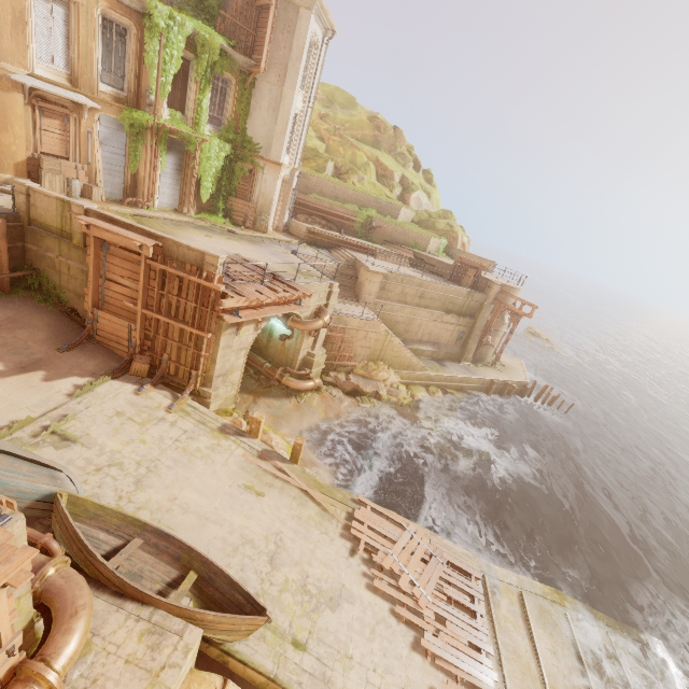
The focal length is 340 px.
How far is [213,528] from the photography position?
383 inches

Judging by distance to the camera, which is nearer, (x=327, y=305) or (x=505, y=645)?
(x=505, y=645)

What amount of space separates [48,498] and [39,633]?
110 inches

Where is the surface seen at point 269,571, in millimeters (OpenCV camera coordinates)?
(-2060, 6239, 9484)

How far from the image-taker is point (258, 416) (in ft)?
42.5

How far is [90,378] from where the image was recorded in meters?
12.0

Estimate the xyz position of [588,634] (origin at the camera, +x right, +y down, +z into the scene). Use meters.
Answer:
(8.75, 10.41, 12.36)

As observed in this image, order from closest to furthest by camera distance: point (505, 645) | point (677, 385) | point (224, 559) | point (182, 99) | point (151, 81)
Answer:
point (224, 559) → point (505, 645) → point (151, 81) → point (182, 99) → point (677, 385)

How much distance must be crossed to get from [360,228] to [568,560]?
2539cm

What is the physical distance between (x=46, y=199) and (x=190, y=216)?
8982 millimetres

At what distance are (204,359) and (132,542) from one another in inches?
247

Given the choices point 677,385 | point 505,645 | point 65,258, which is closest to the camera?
point 505,645

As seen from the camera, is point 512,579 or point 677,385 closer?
point 512,579

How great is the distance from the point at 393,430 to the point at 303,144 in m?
20.3

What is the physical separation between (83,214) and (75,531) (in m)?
10.4

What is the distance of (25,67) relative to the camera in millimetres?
14078

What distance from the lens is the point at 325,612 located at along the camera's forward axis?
9.30 m

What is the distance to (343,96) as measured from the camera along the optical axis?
39844mm

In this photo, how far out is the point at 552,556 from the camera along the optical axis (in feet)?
53.6

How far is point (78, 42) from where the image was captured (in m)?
14.8

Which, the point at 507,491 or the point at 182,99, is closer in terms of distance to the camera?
the point at 507,491

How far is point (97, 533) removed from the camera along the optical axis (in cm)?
809

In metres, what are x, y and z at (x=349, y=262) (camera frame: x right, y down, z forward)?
(0.34, -5.80, 24.28)
